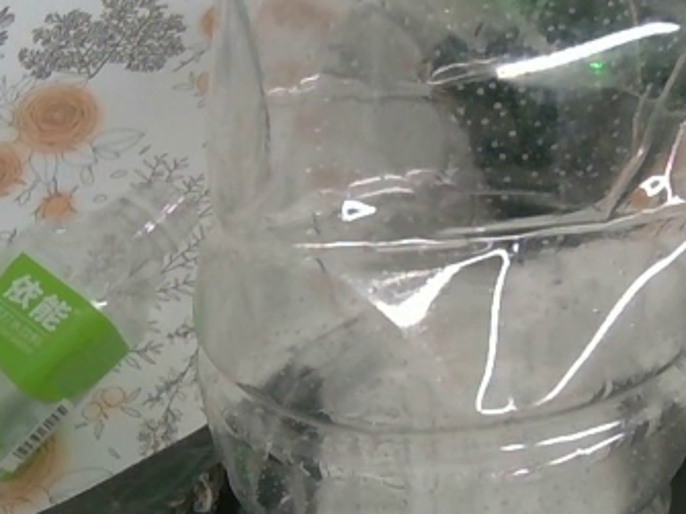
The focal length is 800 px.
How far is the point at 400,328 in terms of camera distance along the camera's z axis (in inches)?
2.54

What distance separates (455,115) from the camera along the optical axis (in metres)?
0.07

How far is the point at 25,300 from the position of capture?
332mm

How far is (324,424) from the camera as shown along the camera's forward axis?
6.9 centimetres

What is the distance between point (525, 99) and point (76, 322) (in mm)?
295

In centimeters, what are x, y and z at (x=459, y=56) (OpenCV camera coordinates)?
(1.0, -1.6, 6.6)

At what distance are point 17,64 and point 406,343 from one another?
0.43 meters

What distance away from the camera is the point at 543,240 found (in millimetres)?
63

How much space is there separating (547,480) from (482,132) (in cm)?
3.1

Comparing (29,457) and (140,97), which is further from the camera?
(140,97)

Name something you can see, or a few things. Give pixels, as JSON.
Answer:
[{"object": "clear bottle", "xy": [467, 265]}]

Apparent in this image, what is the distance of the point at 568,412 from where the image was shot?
2.59 inches

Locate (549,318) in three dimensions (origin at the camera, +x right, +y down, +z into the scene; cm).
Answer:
(1.7, 0.5, 6.3)

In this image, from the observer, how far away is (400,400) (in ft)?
0.21

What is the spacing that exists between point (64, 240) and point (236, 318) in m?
0.35

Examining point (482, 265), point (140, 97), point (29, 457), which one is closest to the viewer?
point (482, 265)

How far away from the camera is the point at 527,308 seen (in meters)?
0.06

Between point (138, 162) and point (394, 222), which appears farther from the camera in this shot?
point (138, 162)
